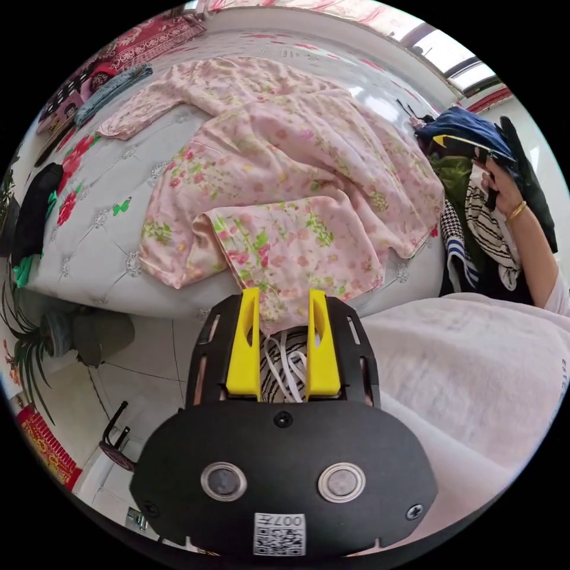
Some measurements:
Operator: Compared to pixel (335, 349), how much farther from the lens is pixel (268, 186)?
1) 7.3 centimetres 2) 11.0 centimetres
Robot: 2) 11.0 centimetres
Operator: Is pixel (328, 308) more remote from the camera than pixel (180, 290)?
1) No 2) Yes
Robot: 1) No
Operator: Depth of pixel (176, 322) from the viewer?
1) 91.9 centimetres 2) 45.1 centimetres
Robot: 1) 91.9 centimetres
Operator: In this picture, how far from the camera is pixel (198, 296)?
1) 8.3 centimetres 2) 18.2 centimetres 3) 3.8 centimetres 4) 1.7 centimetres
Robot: 2) 18.2 centimetres
